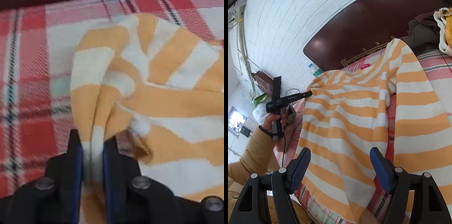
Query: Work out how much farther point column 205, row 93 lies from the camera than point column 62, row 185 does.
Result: 127 millimetres
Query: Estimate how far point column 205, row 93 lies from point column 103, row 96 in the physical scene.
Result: 116 millimetres
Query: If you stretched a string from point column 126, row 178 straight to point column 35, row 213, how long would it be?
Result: 38 millimetres
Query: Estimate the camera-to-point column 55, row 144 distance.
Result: 202 millimetres
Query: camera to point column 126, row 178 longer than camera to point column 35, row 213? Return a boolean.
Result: true
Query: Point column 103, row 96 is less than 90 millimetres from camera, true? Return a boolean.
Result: false
